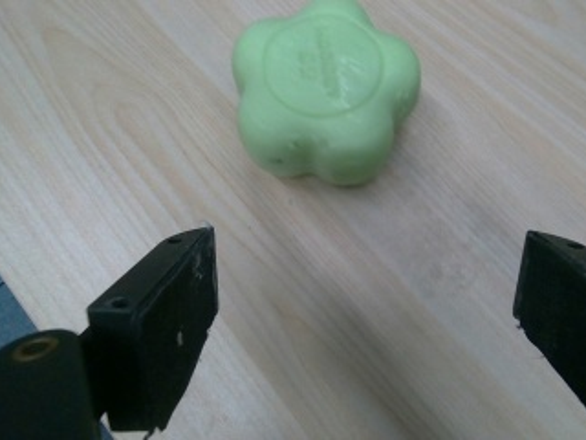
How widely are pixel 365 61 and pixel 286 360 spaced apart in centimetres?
10.2

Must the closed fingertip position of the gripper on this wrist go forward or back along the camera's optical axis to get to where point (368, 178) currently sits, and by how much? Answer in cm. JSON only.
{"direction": "forward", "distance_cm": 2.5}

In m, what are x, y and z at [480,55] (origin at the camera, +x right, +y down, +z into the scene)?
(0.079, -0.069, 0.160)

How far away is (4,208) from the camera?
0.521 feet

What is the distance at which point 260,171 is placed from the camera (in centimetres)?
15.4

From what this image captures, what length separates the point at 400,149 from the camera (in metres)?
0.152

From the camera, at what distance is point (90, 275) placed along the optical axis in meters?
0.150

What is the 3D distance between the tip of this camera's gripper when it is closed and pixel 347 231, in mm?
35

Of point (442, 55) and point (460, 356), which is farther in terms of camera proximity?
point (442, 55)

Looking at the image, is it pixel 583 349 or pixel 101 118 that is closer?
pixel 583 349

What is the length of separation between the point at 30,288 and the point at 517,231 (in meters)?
0.179

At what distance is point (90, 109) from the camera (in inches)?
6.56

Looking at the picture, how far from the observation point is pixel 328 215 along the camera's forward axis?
0.148 m

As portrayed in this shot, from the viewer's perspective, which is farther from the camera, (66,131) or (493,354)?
(66,131)

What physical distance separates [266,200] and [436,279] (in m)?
0.069

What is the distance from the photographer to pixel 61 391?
2.14 inches

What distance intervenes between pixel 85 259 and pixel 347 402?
107 mm

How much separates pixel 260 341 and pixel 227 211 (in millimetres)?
49

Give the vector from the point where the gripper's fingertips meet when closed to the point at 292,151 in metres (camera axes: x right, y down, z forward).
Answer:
(-0.019, -0.030, 0.014)

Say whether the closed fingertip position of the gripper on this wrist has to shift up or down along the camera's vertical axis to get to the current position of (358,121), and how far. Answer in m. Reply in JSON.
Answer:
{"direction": "up", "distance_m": 0.038}

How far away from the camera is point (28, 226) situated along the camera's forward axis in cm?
15.6

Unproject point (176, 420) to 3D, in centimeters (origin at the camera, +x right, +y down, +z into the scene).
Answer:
(-3.8, 6.7, 13.5)

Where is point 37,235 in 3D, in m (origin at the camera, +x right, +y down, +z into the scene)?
(-0.094, 0.006, 0.155)

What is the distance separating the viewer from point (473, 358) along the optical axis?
0.432 ft

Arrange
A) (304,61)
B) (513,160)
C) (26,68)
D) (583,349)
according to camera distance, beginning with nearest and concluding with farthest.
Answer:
(583,349), (304,61), (513,160), (26,68)

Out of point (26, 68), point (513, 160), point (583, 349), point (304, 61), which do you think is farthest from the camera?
point (26, 68)
